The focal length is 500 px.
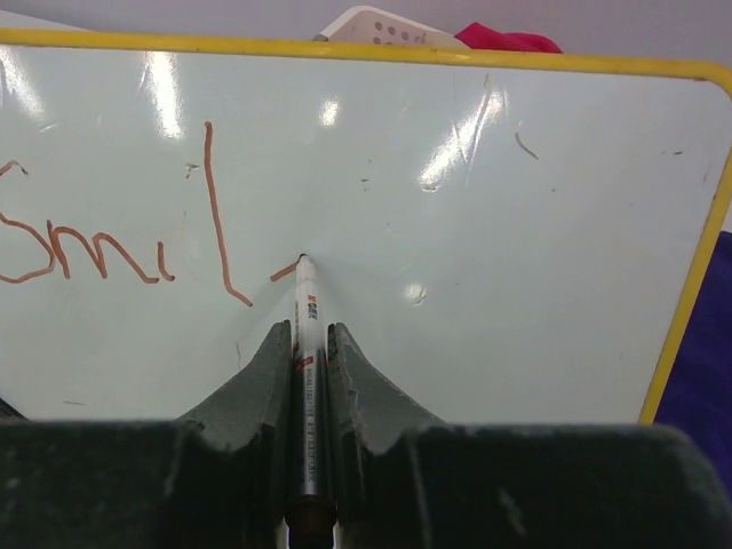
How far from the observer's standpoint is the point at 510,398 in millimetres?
237

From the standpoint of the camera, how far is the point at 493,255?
21.1 cm

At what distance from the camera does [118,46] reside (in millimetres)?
181

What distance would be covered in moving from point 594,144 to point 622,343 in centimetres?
8.8

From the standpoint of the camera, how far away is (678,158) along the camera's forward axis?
200mm

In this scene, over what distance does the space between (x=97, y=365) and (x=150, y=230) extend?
0.080 m

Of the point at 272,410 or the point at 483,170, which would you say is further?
the point at 483,170

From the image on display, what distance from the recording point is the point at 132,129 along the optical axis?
19.1 cm

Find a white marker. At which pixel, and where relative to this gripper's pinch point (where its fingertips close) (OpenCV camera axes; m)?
(305, 300), offset (-0.003, -0.009, 0.009)

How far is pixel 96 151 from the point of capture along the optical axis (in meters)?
0.194

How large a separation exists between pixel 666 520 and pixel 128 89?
209 mm

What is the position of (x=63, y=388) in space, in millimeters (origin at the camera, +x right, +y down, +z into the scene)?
(-154, 58, 237)

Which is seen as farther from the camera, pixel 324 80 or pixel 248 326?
pixel 248 326

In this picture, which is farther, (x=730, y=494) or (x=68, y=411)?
(x=730, y=494)

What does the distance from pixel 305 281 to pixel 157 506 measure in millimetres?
143

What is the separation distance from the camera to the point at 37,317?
0.222m

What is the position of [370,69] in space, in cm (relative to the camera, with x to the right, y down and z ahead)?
(0.1, -7.7, 18.6)

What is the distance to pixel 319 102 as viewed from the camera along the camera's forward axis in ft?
0.619
